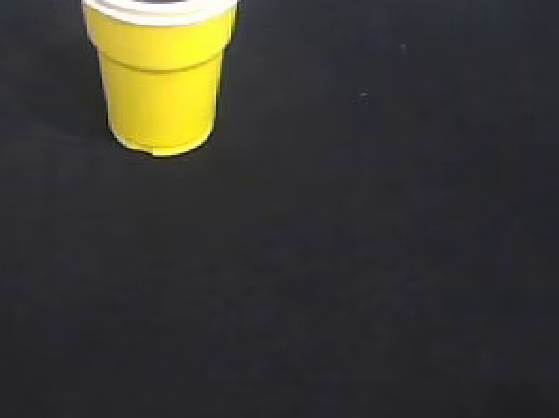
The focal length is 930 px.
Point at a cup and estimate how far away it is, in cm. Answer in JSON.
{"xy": [160, 48], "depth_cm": 35.0}
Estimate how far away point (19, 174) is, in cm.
39.7
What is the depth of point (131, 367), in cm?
33.6
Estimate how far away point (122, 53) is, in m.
0.356
